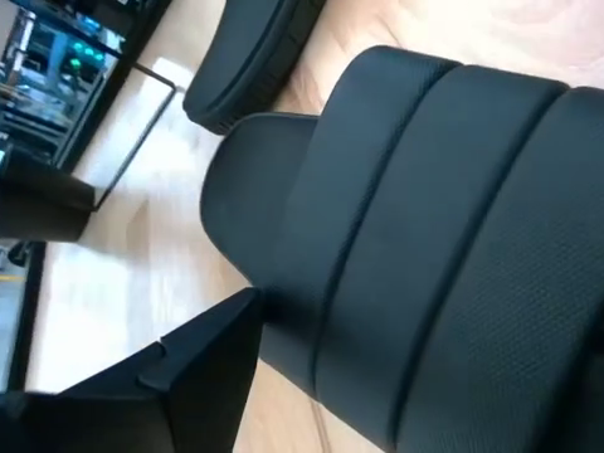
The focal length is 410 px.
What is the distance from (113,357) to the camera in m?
0.362

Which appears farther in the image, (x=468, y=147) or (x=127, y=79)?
(x=127, y=79)

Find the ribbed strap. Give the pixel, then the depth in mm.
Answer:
[453, 215], 85 mm

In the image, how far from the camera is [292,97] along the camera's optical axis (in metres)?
0.258

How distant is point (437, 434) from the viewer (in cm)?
8.0

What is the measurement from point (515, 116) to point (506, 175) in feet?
0.041

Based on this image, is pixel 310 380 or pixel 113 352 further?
pixel 113 352

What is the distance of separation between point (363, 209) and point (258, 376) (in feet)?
0.475

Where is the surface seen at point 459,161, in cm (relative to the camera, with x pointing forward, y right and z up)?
(8.6, 3.4, 1.4)

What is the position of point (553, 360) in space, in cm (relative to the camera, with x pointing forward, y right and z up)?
(7.0, 4.6, -2.4)

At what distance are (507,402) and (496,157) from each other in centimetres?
4.7

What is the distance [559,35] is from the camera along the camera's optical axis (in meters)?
0.139

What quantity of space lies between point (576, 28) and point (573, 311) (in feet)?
0.388

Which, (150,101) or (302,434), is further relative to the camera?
(150,101)

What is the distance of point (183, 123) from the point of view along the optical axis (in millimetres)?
389

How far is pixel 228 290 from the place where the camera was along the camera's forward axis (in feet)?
0.838

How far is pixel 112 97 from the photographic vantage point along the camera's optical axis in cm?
64.7

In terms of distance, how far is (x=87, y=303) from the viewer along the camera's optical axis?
1.499 ft
